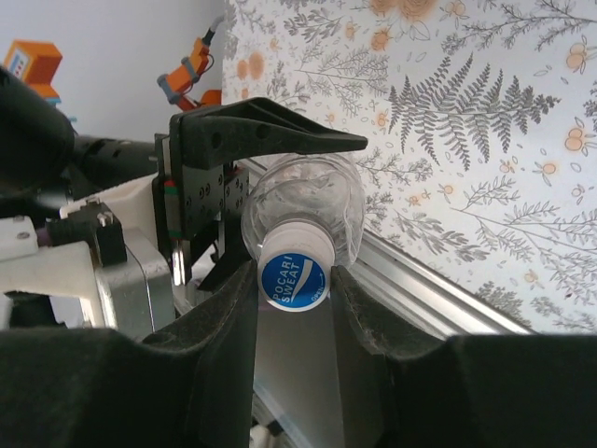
Could you work out the distance between the spot at pixel 344,208 and the spot at pixel 73,319 in cm? Tell me briefly.
38.9 centimetres
Could you work out the distance between the spot at pixel 178,269 and the cap at 293,284 in cm? Tell me briefly.
8.4 centimetres
Could you work out the distance between the spot at pixel 34,213 and the spot at pixel 71,168 in cm? Tell me briefly.
4.0 centimetres
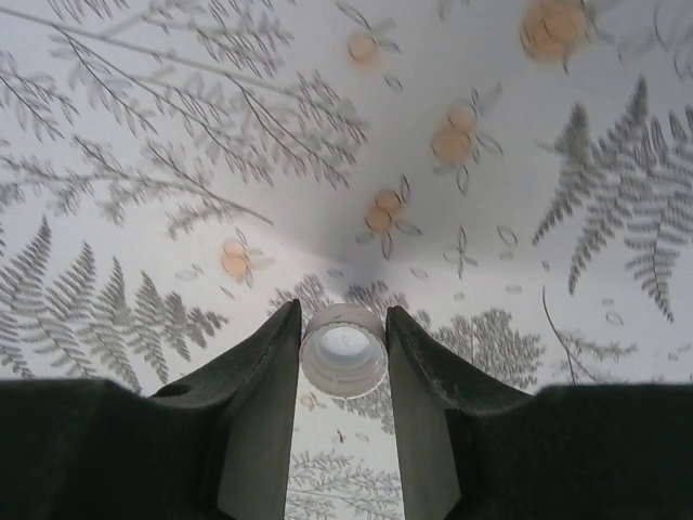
Could you work out the distance between the small whitish bottle cap at 344,349 and the spot at pixel 654,130 in cm? Tell me briefly.
12.4 centimetres
Could you work out the distance between the spot at pixel 155,168 and the spot at pixel 100,93 in cm? Tell me briefly.
3.0 centimetres
Could you work out the distance between the spot at pixel 456,167 and the spot at pixel 396,297 in cm? Tell me briefly.
5.7 centimetres
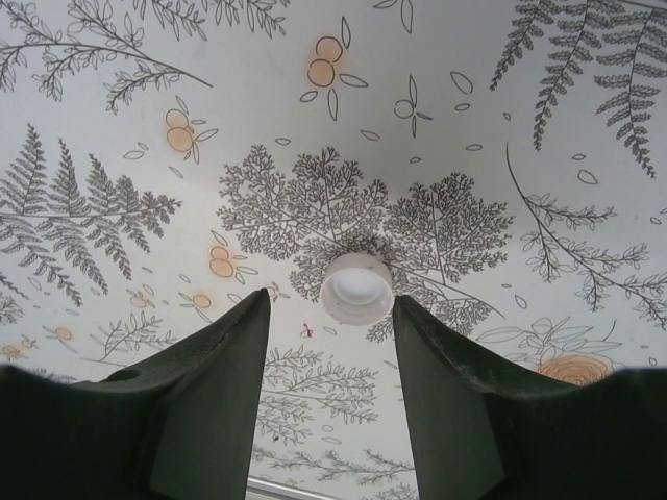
Could you work out the distance between the whitish bottle cap at 356,289 and the spot at pixel 51,176 in cm? Tell me briefly.
14.1 centimetres
Could you work out the distance between the spot at pixel 171,324 and the spot at pixel 600,358 in cm? Tell me briefly.
21.1 centimetres
Could you work out the distance between the spot at pixel 252,197 and the spot at pixel 238,272 in cm? Tell me briefly.
3.9 centimetres
